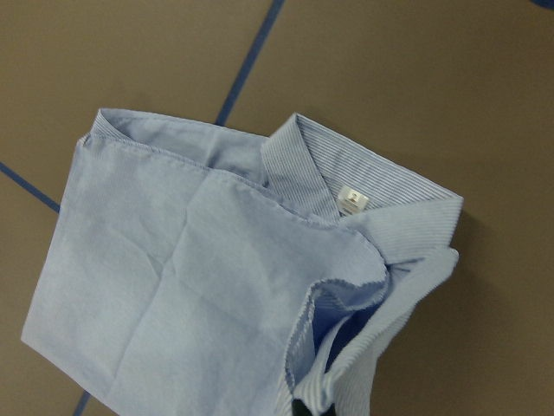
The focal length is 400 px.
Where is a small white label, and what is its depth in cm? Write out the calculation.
Pixel: (351, 201)
Edge pixels: (337, 196), (363, 209)
Span in the image = √((363 − 337)² + (209 − 196)²) = 29 px
True span ≈ 2.5 cm
Distance from the camera = focal length × true span / span in the image = 400 × 2.5 / 29 = 34.5 cm
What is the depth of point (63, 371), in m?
0.48
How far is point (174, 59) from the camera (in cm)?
39.3
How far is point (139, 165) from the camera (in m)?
0.41
